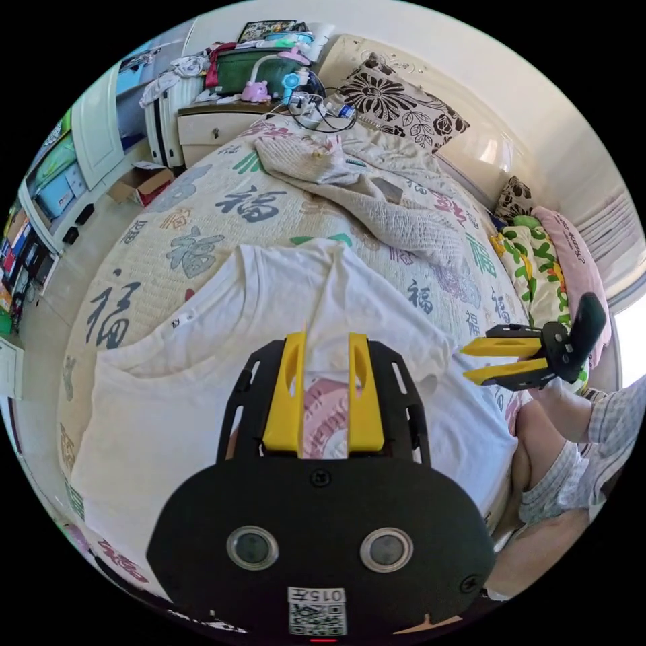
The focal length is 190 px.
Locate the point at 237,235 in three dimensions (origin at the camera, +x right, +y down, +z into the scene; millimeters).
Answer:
(-130, -139, 244)

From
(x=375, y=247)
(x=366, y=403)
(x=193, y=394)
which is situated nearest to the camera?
(x=366, y=403)

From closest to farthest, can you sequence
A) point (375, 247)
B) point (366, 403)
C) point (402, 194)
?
point (366, 403)
point (375, 247)
point (402, 194)

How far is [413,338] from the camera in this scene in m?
0.274

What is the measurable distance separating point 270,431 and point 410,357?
245mm

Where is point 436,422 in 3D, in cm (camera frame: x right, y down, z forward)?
(16.7, 14.0, 23.2)

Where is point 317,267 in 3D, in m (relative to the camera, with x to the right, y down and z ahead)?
(-0.009, -0.086, 0.254)

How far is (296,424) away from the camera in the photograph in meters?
0.067

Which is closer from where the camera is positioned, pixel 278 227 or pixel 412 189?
pixel 278 227

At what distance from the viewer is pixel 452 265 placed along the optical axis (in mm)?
325

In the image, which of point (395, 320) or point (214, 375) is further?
point (395, 320)

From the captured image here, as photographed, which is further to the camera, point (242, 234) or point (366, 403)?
point (242, 234)

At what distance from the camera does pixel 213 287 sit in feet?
0.690

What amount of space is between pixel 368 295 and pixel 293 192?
9.77 inches

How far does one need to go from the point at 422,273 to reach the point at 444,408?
0.251 m

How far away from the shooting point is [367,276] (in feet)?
0.934

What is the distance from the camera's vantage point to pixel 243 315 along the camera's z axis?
0.211 m

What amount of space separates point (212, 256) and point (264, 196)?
0.524 ft

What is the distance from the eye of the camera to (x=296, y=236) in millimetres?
268

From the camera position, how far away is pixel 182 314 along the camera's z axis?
18.8cm

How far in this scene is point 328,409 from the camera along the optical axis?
204 millimetres

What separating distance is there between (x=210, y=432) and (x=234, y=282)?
179mm

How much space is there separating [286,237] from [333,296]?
11.8 centimetres
